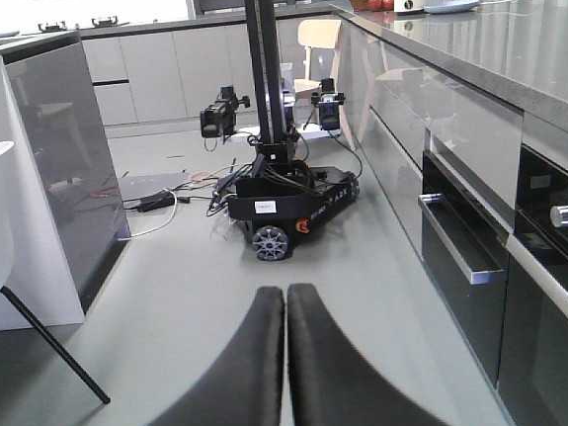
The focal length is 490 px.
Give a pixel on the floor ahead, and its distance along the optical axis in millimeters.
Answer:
(276,306), 104 millimeters

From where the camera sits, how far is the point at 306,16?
3.572 m

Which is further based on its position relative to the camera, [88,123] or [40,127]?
[88,123]

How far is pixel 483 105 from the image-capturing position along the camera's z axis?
0.943 metres

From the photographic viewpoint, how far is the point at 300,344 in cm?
9.0

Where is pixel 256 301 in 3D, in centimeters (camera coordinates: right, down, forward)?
(-0.6, 1.9, 10.6)

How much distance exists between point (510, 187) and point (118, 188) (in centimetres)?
173.3

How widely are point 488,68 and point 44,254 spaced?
142.2cm

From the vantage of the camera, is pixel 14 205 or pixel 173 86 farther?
pixel 173 86

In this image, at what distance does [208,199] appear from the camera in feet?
8.514

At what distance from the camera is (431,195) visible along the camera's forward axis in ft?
4.659

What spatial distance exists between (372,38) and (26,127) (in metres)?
1.333

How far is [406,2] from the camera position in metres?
2.023

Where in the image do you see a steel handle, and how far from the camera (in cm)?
[451, 245], 119.9 cm

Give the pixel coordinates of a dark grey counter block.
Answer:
(53, 159)

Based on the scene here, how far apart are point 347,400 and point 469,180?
1.096 m

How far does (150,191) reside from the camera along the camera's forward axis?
9.160 ft

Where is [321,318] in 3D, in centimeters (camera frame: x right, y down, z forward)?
(0.8, 2.1, 9.9)

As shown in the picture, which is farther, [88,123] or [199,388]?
[88,123]

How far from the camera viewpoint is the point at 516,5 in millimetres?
1856
